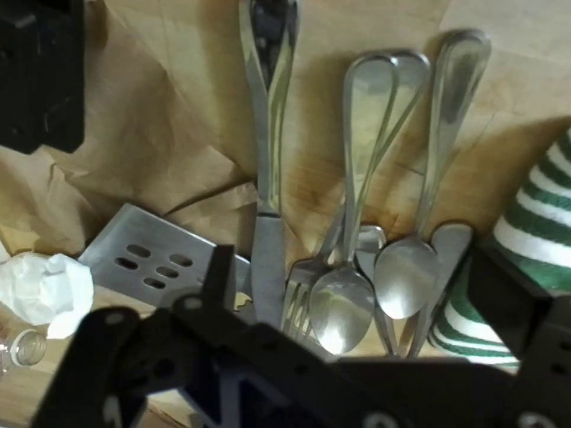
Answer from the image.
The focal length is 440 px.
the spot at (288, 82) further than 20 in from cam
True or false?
false

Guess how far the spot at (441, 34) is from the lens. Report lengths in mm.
Maybe 177 mm.

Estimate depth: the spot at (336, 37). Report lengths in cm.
Its depth is about 18.3 cm.

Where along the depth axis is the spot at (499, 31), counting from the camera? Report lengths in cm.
It's about 17.4 cm away.

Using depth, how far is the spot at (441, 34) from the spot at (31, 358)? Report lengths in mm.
The distance is about 355 mm.

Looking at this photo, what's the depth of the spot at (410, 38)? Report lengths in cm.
Close to 17.9 cm.

